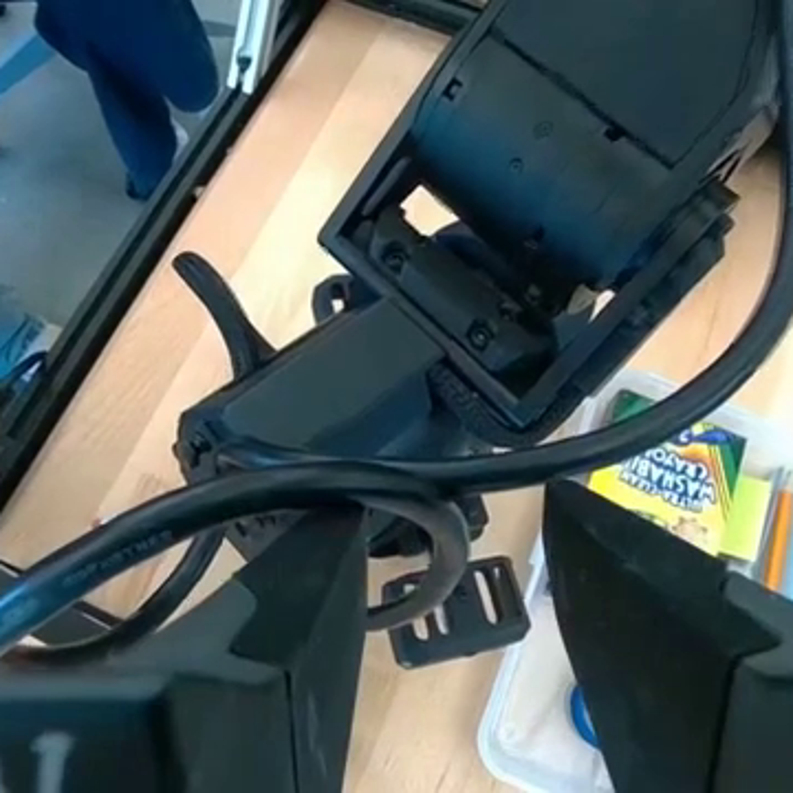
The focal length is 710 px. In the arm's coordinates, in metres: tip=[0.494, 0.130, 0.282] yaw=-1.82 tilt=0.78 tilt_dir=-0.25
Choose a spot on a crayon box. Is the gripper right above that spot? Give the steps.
Crayon box: pixel (679, 479)
Where the gripper would land: (415, 655)
Offset right in the picture ≈ 0.136 m
Offset up in the picture ≈ 0.083 m
Picture right, in the arm's axes = (cos(yaw), sin(yaw)) = (cos(-1.82), sin(-1.82)) = (-0.247, -0.969)
Picture up, in the arm's axes = (-sin(yaw), cos(yaw)) = (0.969, -0.247)
Move = offset right × picture right + offset up × picture up = 0.136 × (-0.247, -0.969) + 0.083 × (0.969, -0.247) = (0.047, -0.152) m
Target = tip + move = (0.494, 0.130) + (0.047, -0.152) = (0.541, -0.022) m
Length of the move = √(0.047² + (-0.152)²) = 0.159 m
Lined up (within 0.02 m)? 0.159 ≥ 0.02, so no
